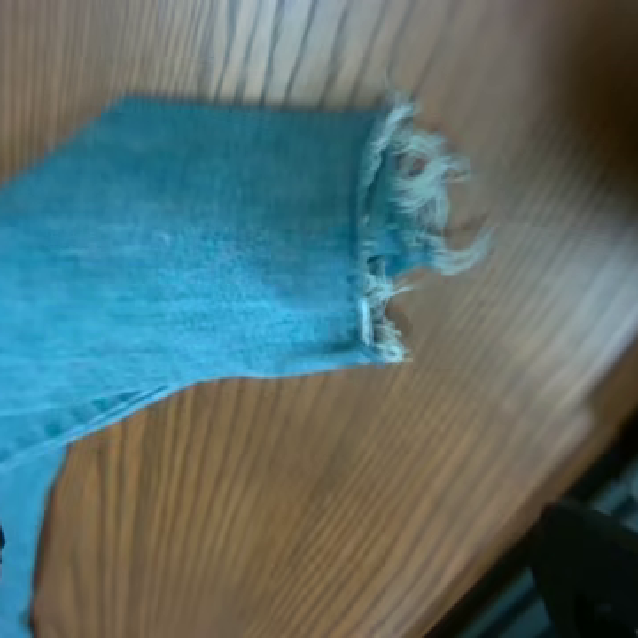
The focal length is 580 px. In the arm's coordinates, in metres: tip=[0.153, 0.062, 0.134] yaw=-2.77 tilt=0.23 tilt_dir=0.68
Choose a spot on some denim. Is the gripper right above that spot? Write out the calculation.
Denim: at (183, 257)
Where the gripper would land: (346, 248)
Offset right in the picture ≈ -0.065 m
Offset up in the picture ≈ -0.013 m
Picture right, in the arm's axes = (cos(yaw), sin(yaw)) = (cos(-2.77), sin(-2.77)) = (-0.932, -0.363)
Picture up, in the arm's axes = (-sin(yaw), cos(yaw)) = (0.363, -0.932)
Move = offset right * picture right + offset up * picture up = -0.065 * (-0.932, -0.363) + (-0.013) * (0.363, -0.932) = (0.056, 0.036) m
Goal = tip + move = (0.153, 0.062) + (0.056, 0.036) = (0.209, 0.098) m
Length of the move = sqrt(0.056^2 + 0.036^2) = 0.067 m
Lined up (within 0.02 m)? 0.067 >= 0.02, so no
